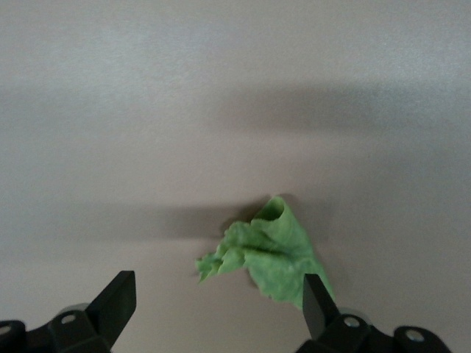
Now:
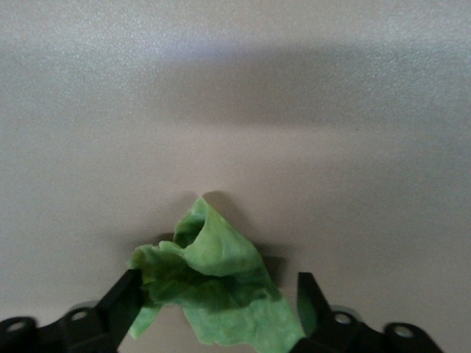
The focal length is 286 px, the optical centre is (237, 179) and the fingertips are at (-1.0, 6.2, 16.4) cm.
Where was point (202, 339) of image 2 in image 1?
[263, 291]
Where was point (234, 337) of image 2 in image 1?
[283, 294]
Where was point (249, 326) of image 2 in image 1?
[295, 286]
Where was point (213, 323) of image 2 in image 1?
[273, 280]
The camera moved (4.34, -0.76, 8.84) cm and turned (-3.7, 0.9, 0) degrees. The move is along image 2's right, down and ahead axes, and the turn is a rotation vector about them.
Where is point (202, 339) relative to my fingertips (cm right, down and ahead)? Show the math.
In image 1: (263, 291)
Lens distortion: small
Without the rotation = (263, 291) rotated by (3.7, -0.9, 0) degrees = (258, 270)
Parallax in y = 270 − 339 = -69 px
Pixels from centre = 270 − 179 = 91 px
Depth = (focal length × move down − pixels from centre × move ahead) ÷ parallax = (286 × (-0.76) − 91 × 8.84) ÷ (-69) = (-217.36 − 804.44) ÷ (-69) = -1021.8 ÷ (-69) = 14.8 cm
Right of the camera = (x − centre x) × depth ÷ focal length = (202 − 237) × 14.8 ÷ 286 = -1.8 cm
Down from the camera = (y − centre y) × depth ÷ focal length = (339 − 179) × 14.8 ÷ 286 = 8.3 cm
From the fingertips = (right, down, depth) − fingertips = (-1.8, 8.3, 14.8) − (-1.0, 6.2, 16.4) = (-0.8, 2.1, -1.6) cm
Between the fingers? no
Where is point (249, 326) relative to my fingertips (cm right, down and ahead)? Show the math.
In image 1: (295, 286)
Lens distortion: small
Without the rotation = (295, 286) rotated by (3.7, -0.9, 0) degrees = (289, 265)
Parallax in y = 265 − 326 = -61 px
Pixels from centre = 265 − 179 = 86 px
Depth = (focal length × move down − pixels from centre × move ahead) ÷ parallax = (286 × (-0.76) − 86 × 8.84) ÷ (-61) = (-217.36 − 760.24) ÷ (-61) = -977.6 ÷ (-61) = 16.0 cm
Right of the camera = (x − centre x) × depth ÷ focal length = (249 − 237) × 16.0 ÷ 286 = 0.7 cm
Down from the camera = (y − centre y) × depth ÷ focal length = (326 − 179) × 16.0 ÷ 286 = 8.2 cm
From the fingertips = (right, down, depth) − fingertips = (0.7, 8.2, 16.0) − (-1.0, 6.2, 16.4) = (1.7, 2.0, -0.4) cm
Between the fingers? no
